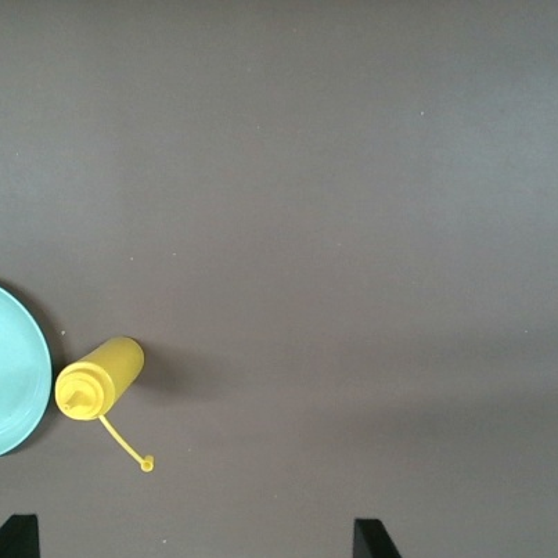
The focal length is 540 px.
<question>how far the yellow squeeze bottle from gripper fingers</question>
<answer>~26.6 cm</answer>
